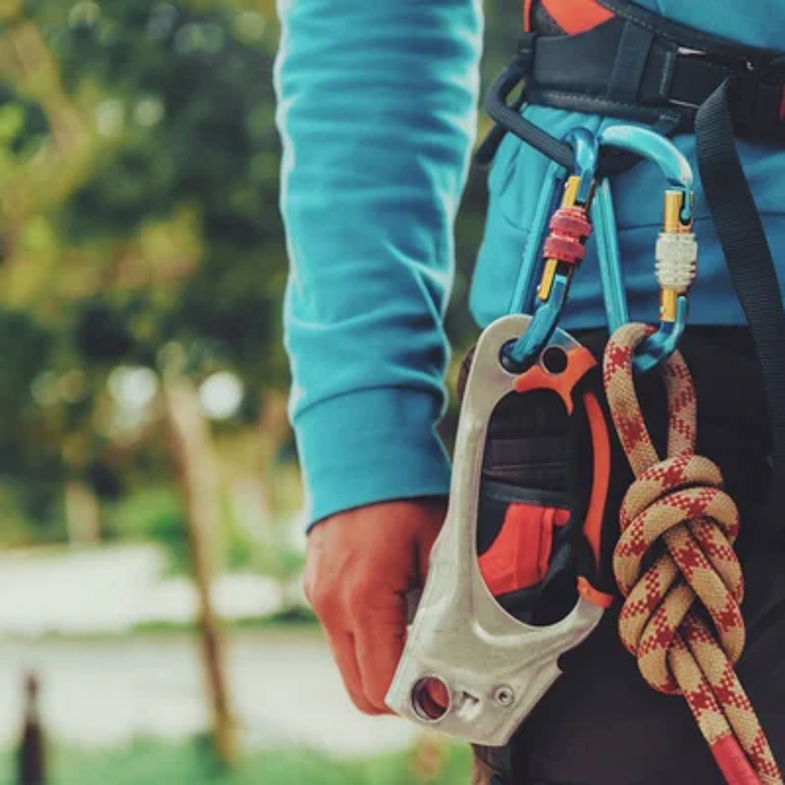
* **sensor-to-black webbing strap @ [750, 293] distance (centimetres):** 92
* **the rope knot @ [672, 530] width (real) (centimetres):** 5
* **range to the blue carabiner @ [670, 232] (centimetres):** 92
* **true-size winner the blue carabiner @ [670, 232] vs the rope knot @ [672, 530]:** rope knot
